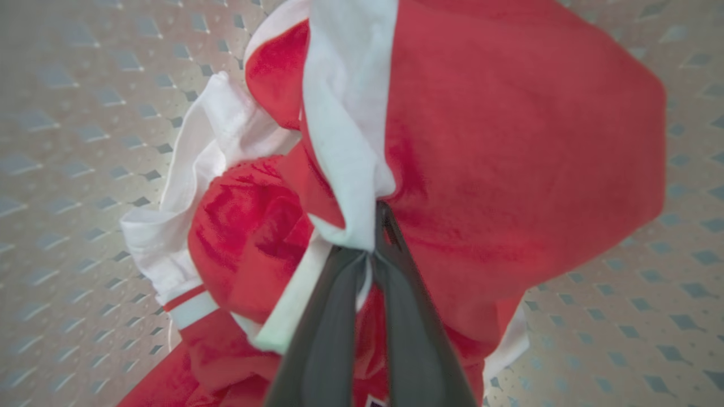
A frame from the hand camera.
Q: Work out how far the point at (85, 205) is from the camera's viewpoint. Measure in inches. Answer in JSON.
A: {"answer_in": 3.4}
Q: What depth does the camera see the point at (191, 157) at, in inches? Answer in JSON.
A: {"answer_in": 4.7}
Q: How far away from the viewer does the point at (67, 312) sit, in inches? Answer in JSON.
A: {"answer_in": 3.6}
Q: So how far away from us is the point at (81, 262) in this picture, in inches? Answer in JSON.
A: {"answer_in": 3.6}
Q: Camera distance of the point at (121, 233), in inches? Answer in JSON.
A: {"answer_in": 4.1}
